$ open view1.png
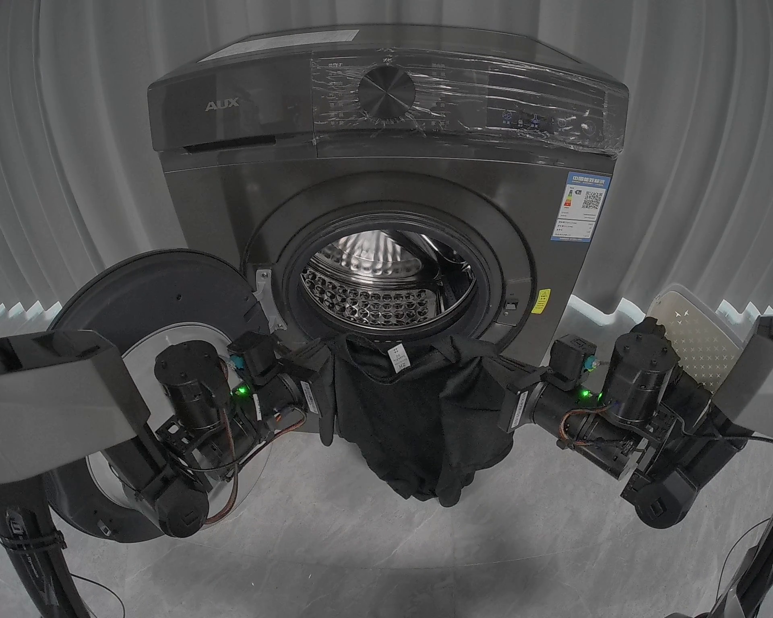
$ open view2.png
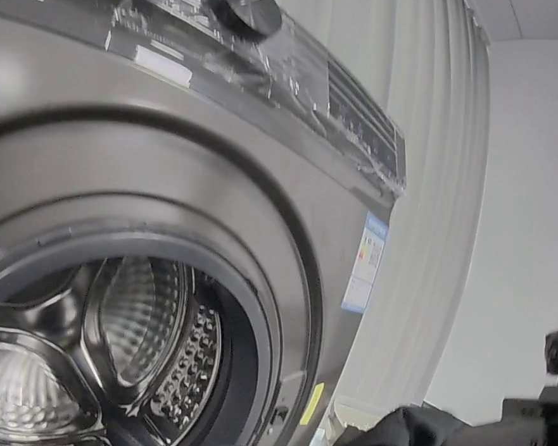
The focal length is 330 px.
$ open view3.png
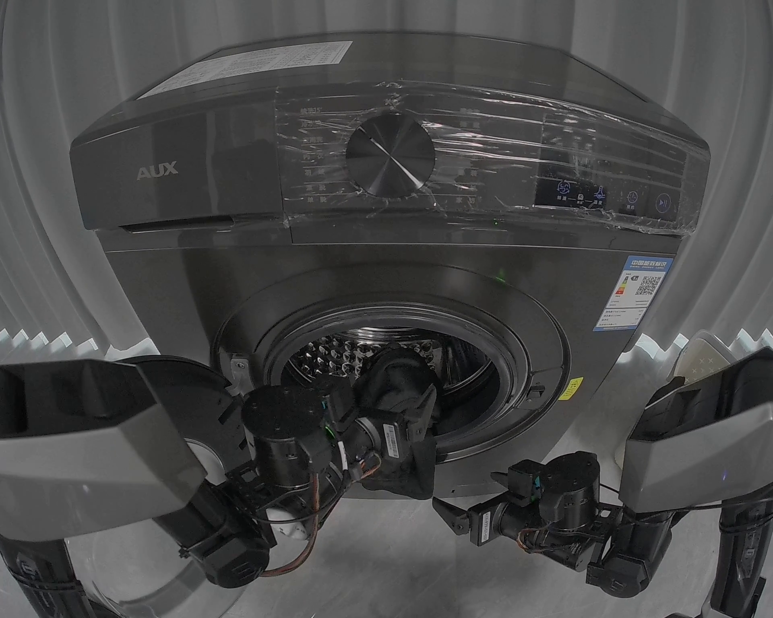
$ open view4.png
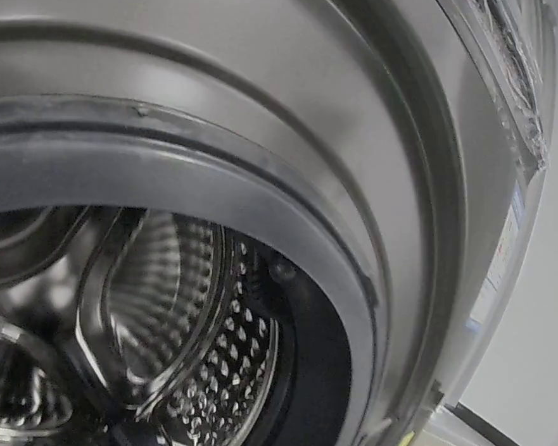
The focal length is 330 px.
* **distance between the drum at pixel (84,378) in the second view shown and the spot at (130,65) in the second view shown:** 47.8 cm
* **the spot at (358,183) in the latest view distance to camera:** 12.8 cm
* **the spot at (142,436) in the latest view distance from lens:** 35.5 cm
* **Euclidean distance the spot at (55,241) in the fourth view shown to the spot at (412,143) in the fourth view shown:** 31.8 cm
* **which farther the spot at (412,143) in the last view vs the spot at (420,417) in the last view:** the spot at (420,417) in the last view
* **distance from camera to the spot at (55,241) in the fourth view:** 28.6 cm
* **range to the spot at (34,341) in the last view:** 28.3 cm
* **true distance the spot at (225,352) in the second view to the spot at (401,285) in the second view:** 128.7 cm
